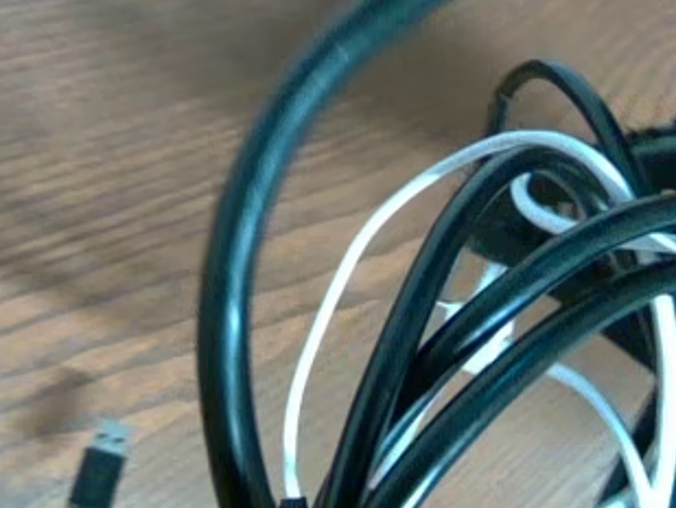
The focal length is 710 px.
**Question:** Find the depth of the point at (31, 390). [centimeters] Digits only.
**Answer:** 26.6

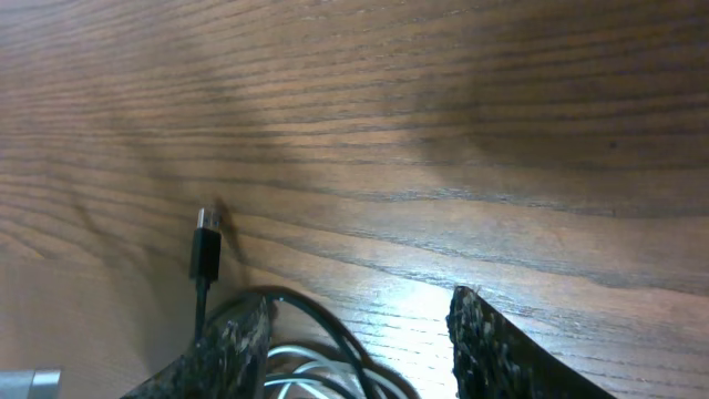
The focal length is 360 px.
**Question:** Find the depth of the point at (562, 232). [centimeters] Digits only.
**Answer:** 13.6

